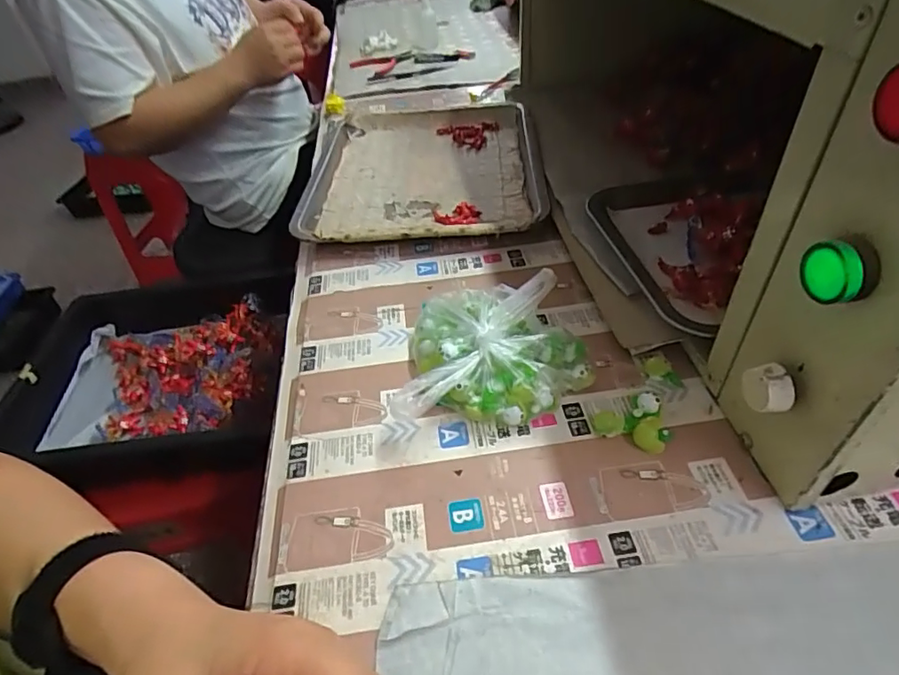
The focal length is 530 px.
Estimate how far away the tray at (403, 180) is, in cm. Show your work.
Edges: (289, 226), (550, 206)
Physical size: about 31.1 cm
Apparent size = sqrt((550 - 289)^2 + (226 - 206)^2) = 262 px
Distance = focal length * physical size / apparent size = 530 * 31.1 / 262 = 62.9 cm
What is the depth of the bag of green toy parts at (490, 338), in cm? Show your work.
Edges: (409, 351), (586, 351)
Physical size: about 13.2 cm
Apparent size = 586 - 409 = 177 px
Distance = focal length * physical size / apparent size = 530 * 13.2 / 177 = 39.5 cm
